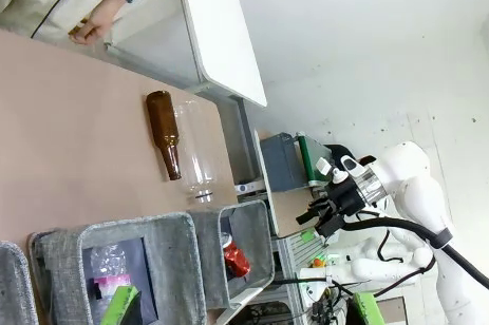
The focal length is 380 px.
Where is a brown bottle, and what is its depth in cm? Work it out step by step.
Pixel: (160, 103)
Edges: (157, 92), (175, 180)
Span in pixels = sqrt((175 - 157)**2 + (180 - 92)**2) = 90 px
True span ~ 19.6 cm
Distance from the camera = focal length * true span / span in pixels = 380 * 19.6 / 90 = 82.8 cm
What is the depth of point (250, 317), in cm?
216.2
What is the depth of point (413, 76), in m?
3.200
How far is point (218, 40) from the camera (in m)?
1.312
